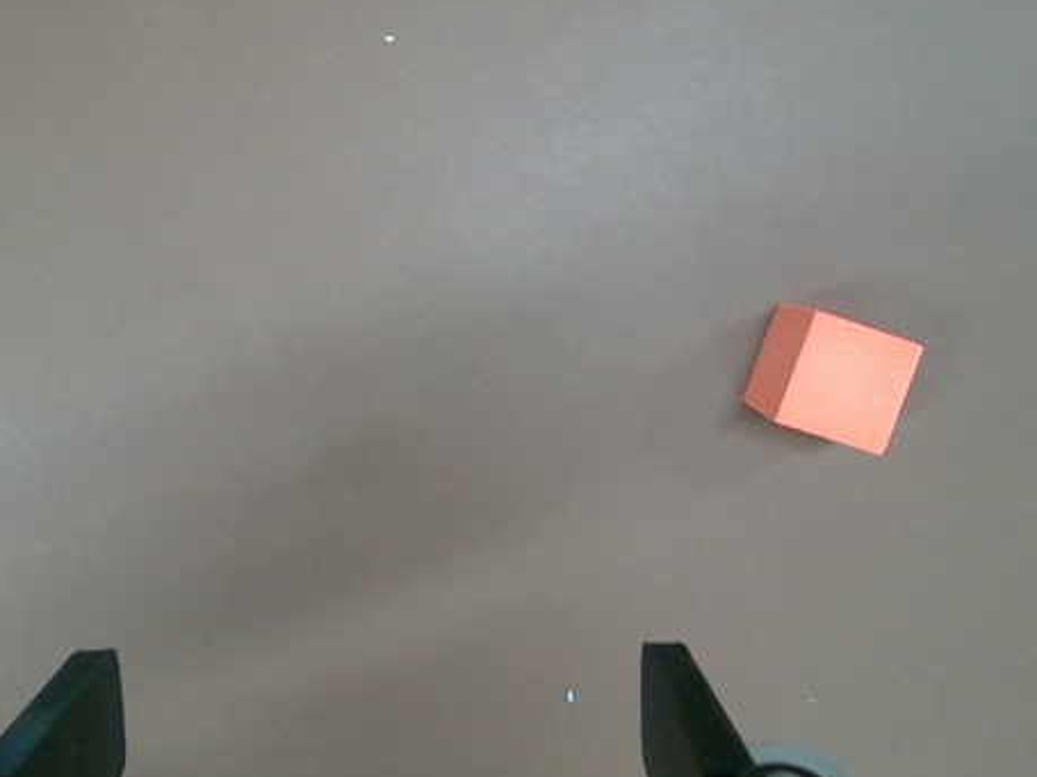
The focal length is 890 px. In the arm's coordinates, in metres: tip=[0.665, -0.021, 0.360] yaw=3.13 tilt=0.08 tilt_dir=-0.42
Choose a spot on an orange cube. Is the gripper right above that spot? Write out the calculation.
Orange cube: pixel (833, 377)
Where the gripper would land: (461, 390)
Error right in the picture ≈ 0.193 m
Error up in the picture ≈ 0.013 m
Picture right, in the arm's axes = (cos(yaw), sin(yaw)) = (cos(3.13), sin(3.13)) = (-1.000, 0.012)
Picture up, in the arm's axes = (-sin(yaw), cos(yaw)) = (-0.012, -1.000)
Move = error right · picture right + error up · picture up = 0.193 · (-1.000, 0.012) + 0.013 · (-0.012, -1.000) = (-0.193, -0.011) m
Target = tip + move = (0.665, -0.021) + (-0.193, -0.011) = (0.472, -0.032) m
Length of the move = √((-0.193)² + (-0.011)²) = 0.193 m
Lined up (within 0.02 m)? 0.193 ≥ 0.02, so no
